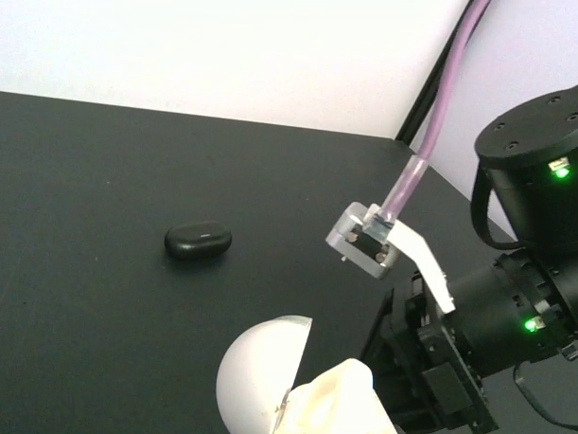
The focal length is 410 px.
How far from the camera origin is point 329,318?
0.404 meters

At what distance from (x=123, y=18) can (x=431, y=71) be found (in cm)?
61.6

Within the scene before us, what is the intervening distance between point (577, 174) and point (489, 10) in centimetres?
77.9

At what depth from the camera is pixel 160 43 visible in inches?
23.52

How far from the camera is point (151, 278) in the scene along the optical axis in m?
0.374

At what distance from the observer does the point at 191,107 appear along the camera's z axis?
67.9cm

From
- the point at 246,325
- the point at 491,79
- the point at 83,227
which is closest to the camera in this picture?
the point at 246,325

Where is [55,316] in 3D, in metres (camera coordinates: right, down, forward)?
(-0.169, 0.072, 0.318)

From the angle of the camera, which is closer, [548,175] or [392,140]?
[548,175]

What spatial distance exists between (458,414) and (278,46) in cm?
62.0

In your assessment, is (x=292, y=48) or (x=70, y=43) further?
(x=292, y=48)

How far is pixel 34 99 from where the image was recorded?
1.788ft

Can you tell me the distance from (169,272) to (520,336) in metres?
0.295

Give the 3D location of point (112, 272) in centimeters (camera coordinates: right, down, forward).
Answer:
(-14.8, 4.7, 36.6)

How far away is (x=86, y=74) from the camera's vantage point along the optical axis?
58.2 centimetres

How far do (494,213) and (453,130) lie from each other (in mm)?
207

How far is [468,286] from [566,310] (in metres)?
0.048

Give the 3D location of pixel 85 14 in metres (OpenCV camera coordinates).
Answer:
(-0.248, -0.249, 0.536)

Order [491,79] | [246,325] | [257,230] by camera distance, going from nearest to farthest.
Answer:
1. [246,325]
2. [257,230]
3. [491,79]

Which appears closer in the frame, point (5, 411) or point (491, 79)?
point (5, 411)

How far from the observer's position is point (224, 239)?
1.373ft

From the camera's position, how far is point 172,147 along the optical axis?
562mm

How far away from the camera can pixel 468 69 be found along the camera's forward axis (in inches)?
32.22
